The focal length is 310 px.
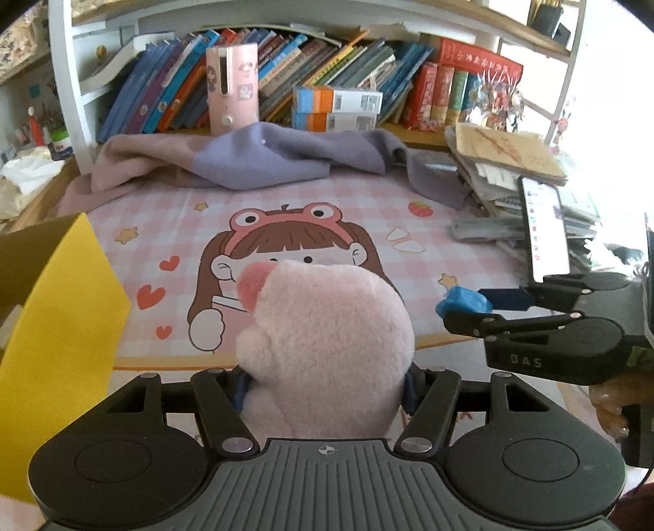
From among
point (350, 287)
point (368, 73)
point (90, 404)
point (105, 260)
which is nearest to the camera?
point (350, 287)

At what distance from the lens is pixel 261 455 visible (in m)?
0.06

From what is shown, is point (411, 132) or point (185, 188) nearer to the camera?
point (185, 188)

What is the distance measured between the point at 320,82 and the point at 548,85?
517mm

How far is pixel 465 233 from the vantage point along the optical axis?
0.37 metres

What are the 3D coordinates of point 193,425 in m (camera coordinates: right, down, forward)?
(-0.102, 0.107, 0.194)

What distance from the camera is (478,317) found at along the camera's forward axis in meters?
0.20

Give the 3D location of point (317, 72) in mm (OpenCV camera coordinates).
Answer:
(-20, -359, 432)

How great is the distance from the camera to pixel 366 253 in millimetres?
341

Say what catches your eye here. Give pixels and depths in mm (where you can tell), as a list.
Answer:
- pink plush toy (327, 351): 103 mm
- yellow box (61, 326)

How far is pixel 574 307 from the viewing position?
153 millimetres

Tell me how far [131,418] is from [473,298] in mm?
237

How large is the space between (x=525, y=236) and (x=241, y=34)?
1.804 feet

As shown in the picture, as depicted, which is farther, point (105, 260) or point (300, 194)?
point (300, 194)

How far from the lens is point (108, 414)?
60 millimetres

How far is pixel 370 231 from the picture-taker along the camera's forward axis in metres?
0.37

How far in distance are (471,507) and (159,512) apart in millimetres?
56

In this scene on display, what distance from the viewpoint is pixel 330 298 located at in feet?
0.35
